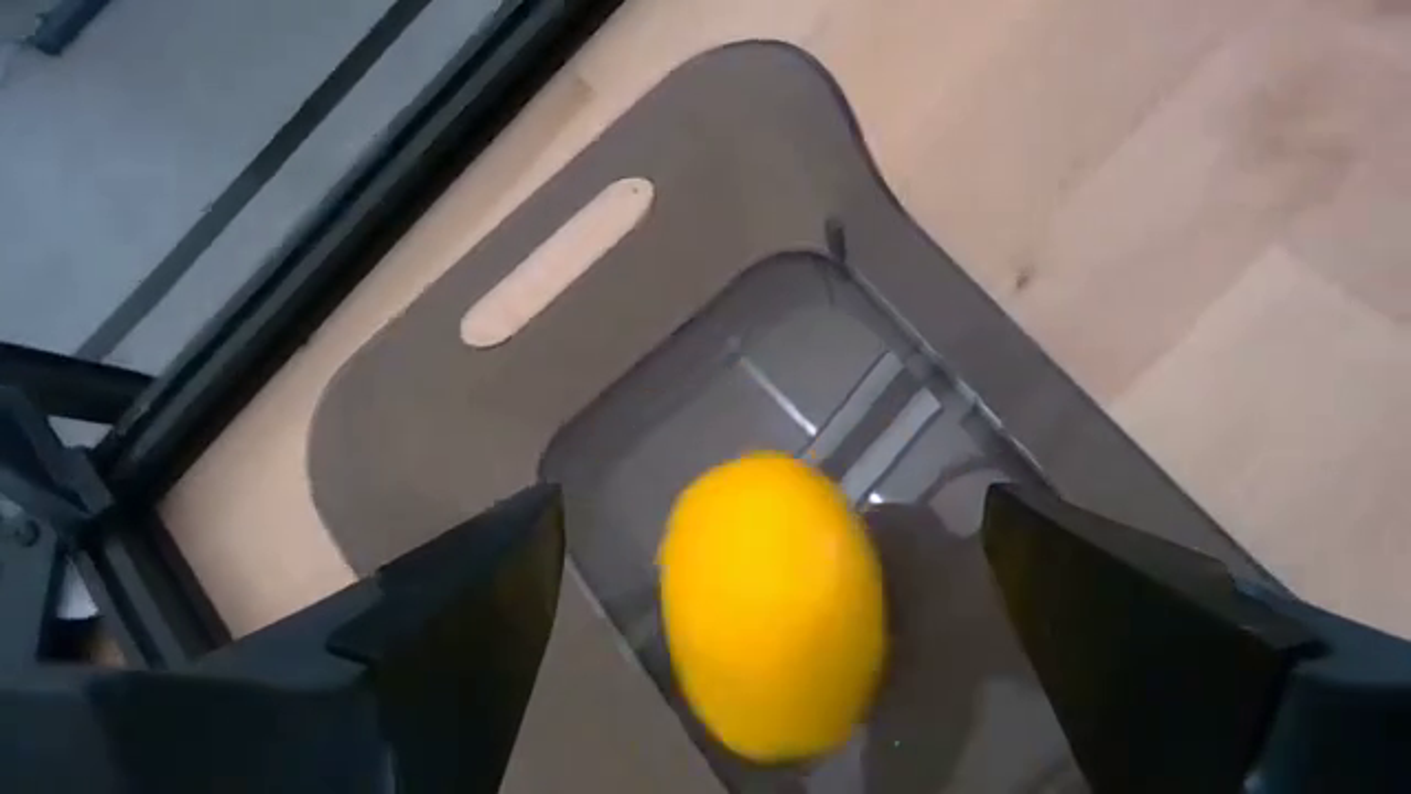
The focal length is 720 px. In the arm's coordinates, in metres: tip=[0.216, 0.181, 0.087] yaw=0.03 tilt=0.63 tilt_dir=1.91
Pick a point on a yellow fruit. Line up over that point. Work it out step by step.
Yellow fruit: at (772, 572)
Going straight down, the gripper lands at: (802, 542)
Error right in the image ≈ -0.006 m
Error up in the image ≈ -0.006 m
Image right, in the arm's axes = (cos(yaw), sin(yaw)) = (cos(0.03), sin(0.03)) = (1.000, 0.030)
Image up, in the arm's axes = (-sin(yaw), cos(yaw)) = (-0.030, 1.000)
Move = error right × image right + error up × image up = -0.006 × (1.000, 0.030) + (-0.006) × (-0.030, 1.000) = (-0.006, -0.006) m
New position = tip + move = (0.216, 0.181) + (-0.006, -0.006) = (0.210, 0.175) m
Length of the move = √((-0.006)² + (-0.006)²) = 0.008 m
Lined up before the move (within 0.02 m)? 0.008 < 0.02, so yes
